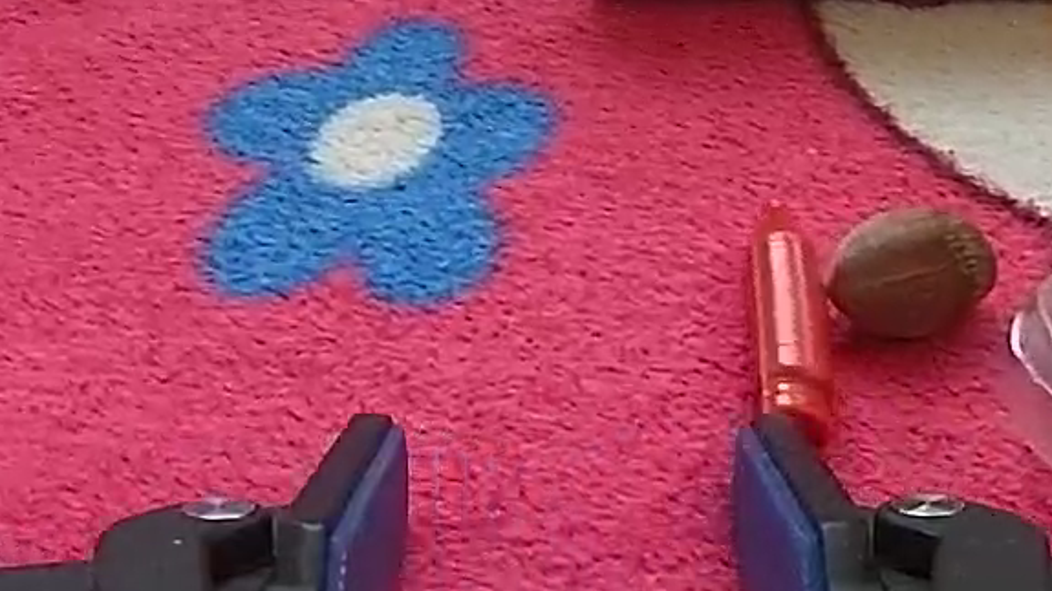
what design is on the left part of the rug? a blue flower with a white center
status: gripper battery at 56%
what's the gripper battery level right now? 56%
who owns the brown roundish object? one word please unknown
the brown nut at pixel (913, 275), width
In centimeters, please. 2.4 cm
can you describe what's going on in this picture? an open two-jaw gripper is reaching over a bright pink rug with a blue flower design on it. near the right jaw there's a shiny red tube-like item lying next to a brown, rounded object. part of something pale and see-through is just visible at the right edge.
